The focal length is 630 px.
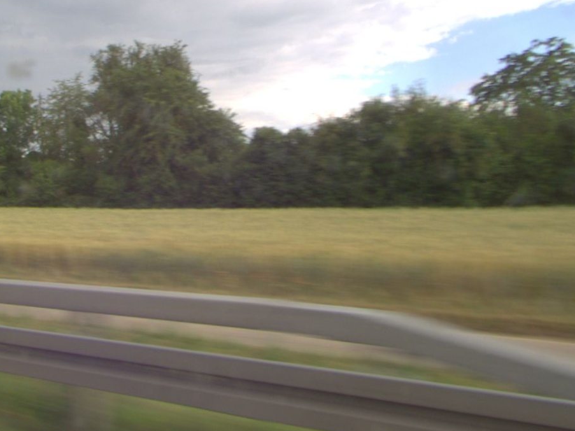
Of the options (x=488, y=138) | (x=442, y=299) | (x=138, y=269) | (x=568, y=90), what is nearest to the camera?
(x=442, y=299)

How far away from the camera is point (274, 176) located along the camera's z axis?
37788 millimetres

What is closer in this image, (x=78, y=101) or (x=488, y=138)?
(x=488, y=138)

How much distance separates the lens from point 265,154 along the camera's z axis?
38432 millimetres

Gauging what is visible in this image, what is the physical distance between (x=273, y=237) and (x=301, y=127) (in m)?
22.0

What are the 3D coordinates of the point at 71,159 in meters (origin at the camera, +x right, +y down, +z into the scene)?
(-18.21, -4.54, 50.63)

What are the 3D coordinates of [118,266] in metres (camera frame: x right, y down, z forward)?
(-4.30, 1.26, 15.55)

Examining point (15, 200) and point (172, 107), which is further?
point (15, 200)

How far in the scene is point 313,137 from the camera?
127 ft

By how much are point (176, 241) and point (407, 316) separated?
6.61 m

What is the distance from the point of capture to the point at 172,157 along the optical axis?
45356 mm

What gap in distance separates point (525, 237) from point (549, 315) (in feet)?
21.9

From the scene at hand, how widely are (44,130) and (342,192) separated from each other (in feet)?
97.3

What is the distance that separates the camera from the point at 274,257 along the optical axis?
47.4 ft

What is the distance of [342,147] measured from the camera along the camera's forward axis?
36.9 metres

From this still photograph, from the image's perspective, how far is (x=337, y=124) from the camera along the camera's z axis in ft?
123

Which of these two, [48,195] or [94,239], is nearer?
[94,239]

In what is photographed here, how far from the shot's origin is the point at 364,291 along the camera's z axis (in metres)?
13.0

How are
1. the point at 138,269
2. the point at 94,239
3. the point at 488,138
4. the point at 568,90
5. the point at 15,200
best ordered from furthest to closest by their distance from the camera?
the point at 568,90, the point at 15,200, the point at 488,138, the point at 94,239, the point at 138,269

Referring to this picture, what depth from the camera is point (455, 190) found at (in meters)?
33.2

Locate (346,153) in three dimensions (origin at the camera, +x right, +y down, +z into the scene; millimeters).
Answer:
(3219, -3421, 36835)

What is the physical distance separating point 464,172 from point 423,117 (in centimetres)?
416

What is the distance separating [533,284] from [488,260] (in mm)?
943
